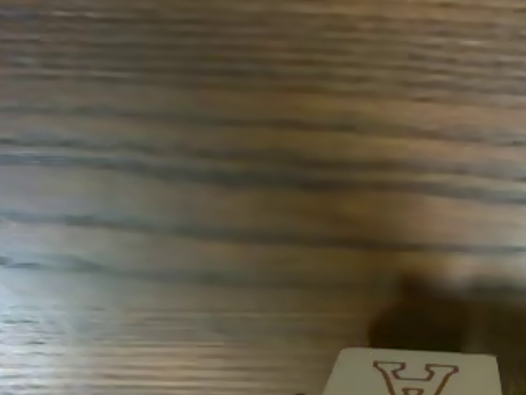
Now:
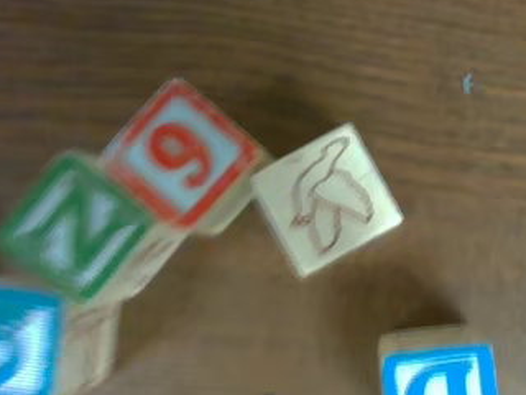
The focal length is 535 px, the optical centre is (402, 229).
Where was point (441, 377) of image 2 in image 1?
out of view
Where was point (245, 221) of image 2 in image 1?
out of view
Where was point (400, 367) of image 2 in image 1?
out of view
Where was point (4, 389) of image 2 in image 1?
out of view
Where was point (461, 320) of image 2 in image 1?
out of view
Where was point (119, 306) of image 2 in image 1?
out of view
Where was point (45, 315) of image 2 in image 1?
out of view
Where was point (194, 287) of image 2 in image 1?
out of view
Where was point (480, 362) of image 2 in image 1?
out of view
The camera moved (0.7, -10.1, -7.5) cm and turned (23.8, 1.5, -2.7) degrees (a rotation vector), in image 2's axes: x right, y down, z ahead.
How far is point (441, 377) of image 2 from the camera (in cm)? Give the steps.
Same point in image 1: out of view, so can't triangulate
Depth by eye ≈ 14.3 cm
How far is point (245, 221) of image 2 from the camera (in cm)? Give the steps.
Same point in image 1: out of view, so can't triangulate
Depth by eye ≈ 17.3 cm
